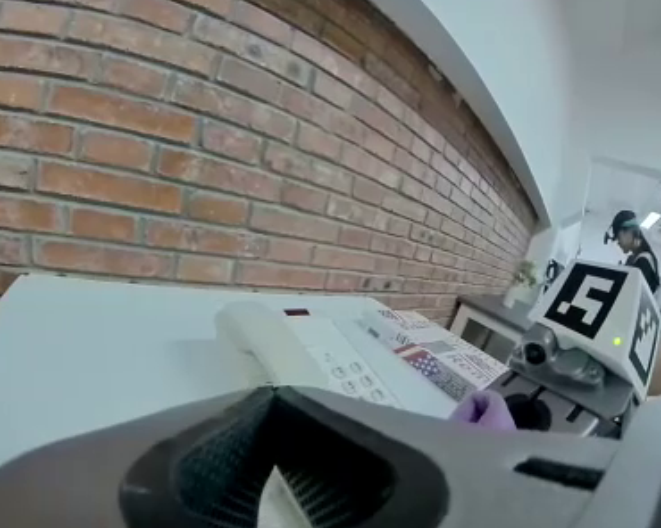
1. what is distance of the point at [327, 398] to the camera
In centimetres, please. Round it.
10 cm
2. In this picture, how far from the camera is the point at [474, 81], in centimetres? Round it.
67 cm
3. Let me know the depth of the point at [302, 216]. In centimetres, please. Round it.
57 cm
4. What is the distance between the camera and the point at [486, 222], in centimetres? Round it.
130 cm
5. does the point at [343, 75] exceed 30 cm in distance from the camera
Yes
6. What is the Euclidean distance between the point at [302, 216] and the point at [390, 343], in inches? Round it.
12 in
